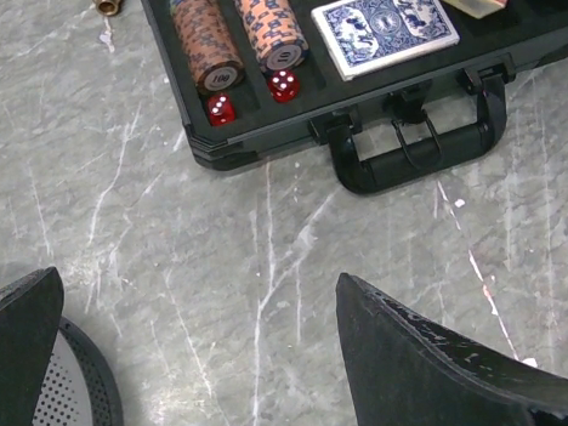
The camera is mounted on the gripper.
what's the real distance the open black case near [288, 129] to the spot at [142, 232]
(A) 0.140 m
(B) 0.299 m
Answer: A
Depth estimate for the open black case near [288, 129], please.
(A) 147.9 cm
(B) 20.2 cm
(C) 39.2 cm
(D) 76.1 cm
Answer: C
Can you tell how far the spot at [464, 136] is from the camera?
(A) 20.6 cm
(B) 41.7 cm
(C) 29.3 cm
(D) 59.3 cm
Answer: B
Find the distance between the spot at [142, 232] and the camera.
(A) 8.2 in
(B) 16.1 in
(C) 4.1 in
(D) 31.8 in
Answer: B
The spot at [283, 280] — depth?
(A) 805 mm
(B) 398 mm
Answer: B
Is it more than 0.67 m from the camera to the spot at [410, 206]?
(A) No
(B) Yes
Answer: A
